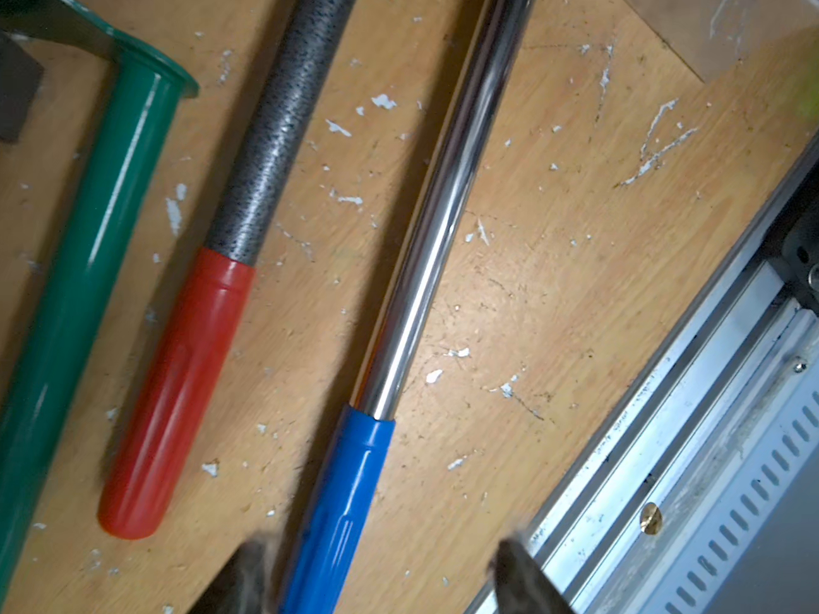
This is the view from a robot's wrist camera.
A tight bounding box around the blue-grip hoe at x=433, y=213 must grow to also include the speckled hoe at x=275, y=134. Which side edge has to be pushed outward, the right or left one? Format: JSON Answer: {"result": "left"}
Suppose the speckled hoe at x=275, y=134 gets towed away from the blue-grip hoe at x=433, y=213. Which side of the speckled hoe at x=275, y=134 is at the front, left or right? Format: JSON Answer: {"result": "left"}
